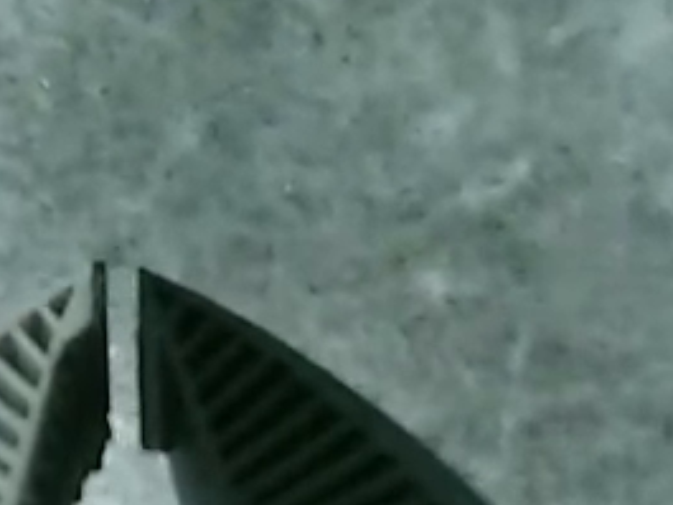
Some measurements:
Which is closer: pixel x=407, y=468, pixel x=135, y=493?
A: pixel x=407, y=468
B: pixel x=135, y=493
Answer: A
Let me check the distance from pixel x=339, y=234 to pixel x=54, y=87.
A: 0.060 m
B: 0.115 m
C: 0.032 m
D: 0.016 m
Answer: C
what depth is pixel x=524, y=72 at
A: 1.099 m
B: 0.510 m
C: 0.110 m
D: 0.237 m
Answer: C
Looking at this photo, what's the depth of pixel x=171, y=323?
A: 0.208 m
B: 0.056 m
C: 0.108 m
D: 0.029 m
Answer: C
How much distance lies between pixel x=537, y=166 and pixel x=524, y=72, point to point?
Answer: 0.009 m.
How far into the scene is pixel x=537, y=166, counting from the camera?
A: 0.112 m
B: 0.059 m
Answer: A
